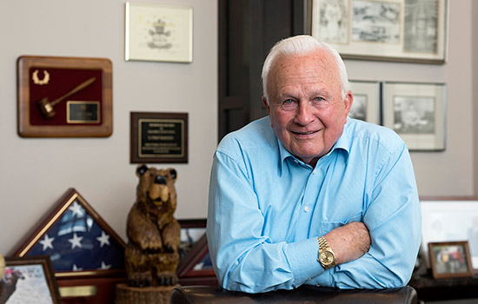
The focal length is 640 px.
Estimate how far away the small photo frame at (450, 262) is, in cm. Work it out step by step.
Endpoints: (429, 259), (471, 259)
Real size ~ 23.7 cm
Apparent size = 471 - 429 = 42 px
Depth = focal length * real size / apparent size = 640 * 23.7 / 42 = 361.1 cm
